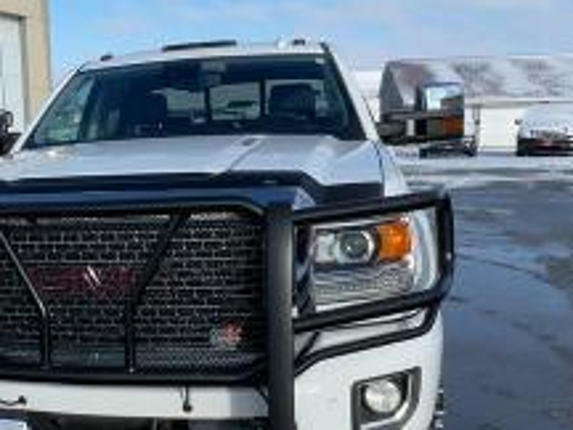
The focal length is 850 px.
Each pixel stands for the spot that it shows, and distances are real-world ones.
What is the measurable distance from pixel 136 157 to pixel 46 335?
824 mm

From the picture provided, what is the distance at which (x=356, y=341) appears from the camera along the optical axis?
2437mm

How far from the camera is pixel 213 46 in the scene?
4.88 m

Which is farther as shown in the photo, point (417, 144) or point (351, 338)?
point (417, 144)

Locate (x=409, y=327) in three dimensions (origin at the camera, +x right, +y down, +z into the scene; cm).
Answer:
(34, 32, 254)

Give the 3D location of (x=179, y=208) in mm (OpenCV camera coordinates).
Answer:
(-298, -19, 2325)

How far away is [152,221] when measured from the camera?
2397 millimetres

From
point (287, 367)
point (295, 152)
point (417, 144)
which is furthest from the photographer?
point (417, 144)

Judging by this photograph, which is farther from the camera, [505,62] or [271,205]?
[505,62]

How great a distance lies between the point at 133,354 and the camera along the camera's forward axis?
2.35m

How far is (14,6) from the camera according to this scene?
14904 mm

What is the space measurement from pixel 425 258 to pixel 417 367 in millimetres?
335

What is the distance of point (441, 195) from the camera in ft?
8.75

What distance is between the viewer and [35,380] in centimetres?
236

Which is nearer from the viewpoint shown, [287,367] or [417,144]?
[287,367]

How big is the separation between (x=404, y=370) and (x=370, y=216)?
46 centimetres

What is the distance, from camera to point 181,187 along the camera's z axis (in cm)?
243

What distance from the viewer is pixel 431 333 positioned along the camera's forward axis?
258 cm

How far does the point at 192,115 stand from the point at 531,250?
5.99 m

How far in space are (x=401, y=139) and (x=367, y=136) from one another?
0.49 metres

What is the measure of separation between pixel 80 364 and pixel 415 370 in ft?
3.15

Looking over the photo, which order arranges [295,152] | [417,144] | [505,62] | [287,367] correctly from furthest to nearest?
[505,62] > [417,144] > [295,152] > [287,367]

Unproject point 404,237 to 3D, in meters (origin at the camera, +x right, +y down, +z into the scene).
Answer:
(0.33, 0.07, 2.63)
